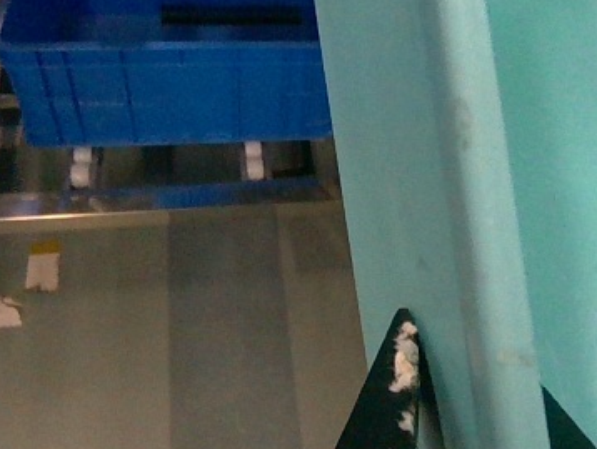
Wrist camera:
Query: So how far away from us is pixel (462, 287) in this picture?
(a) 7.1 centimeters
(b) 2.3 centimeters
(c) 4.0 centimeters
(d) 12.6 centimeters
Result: (a)
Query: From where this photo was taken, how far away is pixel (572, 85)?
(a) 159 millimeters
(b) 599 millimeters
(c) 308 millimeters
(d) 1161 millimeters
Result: (a)
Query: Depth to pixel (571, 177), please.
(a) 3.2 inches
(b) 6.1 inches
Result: (b)
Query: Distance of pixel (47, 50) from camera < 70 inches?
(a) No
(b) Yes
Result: (b)
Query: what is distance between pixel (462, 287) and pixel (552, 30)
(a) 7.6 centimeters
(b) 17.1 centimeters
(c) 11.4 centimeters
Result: (c)
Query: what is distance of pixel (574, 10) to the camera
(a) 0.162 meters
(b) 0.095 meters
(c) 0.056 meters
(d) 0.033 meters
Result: (a)
